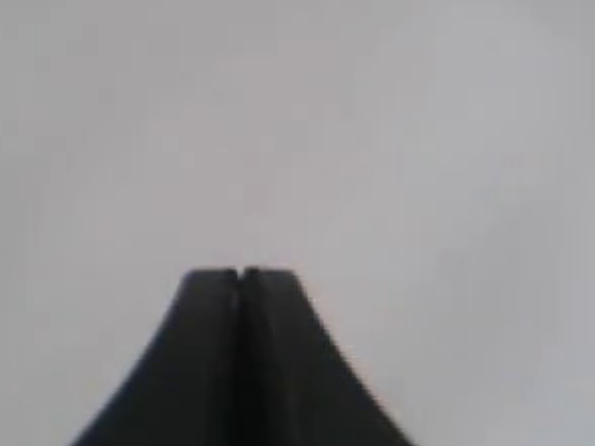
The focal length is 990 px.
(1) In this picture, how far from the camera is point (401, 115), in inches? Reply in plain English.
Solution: Point (401, 115) sits 26.9 in from the camera.
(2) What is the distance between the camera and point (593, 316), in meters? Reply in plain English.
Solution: Point (593, 316) sits 0.753 m from the camera.
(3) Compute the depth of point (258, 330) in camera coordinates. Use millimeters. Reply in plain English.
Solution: Point (258, 330) has a depth from the camera of 102 mm.
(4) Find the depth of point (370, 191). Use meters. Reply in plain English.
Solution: Relative to the camera, point (370, 191) sits at a depth of 0.699 m.
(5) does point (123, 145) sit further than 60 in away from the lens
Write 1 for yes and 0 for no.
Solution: 0
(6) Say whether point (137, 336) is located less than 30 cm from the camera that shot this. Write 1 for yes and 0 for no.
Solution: 0
